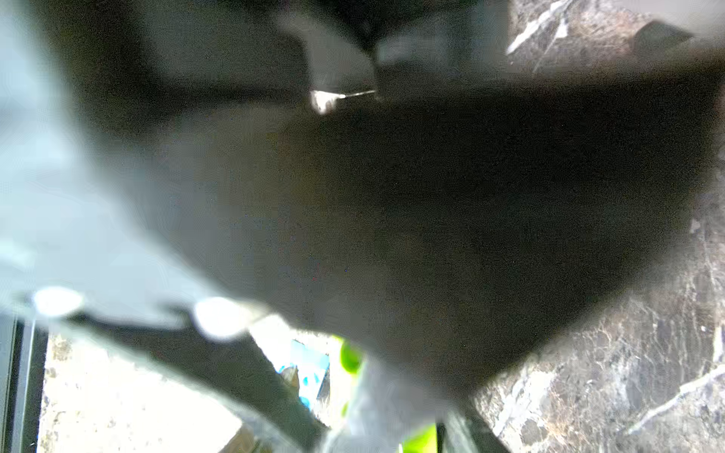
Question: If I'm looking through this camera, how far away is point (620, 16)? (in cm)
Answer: About 16.3 cm.

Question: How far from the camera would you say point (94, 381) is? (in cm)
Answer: About 20.0 cm.

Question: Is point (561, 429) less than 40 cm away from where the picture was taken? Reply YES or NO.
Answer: YES.

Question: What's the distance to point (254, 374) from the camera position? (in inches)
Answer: About 1.9 in.

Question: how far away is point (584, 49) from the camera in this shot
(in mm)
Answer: About 165 mm.

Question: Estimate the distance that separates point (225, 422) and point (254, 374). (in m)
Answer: About 0.192 m.

